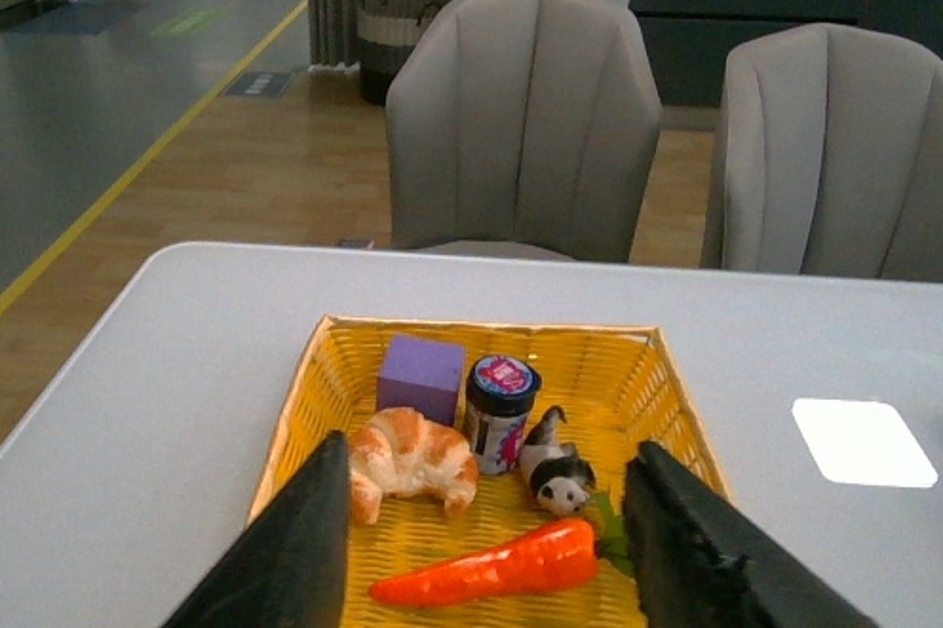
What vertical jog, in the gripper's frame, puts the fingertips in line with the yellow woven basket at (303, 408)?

Move 26.2 centimeters down.

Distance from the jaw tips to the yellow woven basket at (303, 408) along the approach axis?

34.9 centimeters.

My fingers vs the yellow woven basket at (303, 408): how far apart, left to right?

Roughly 8.6 centimeters left.

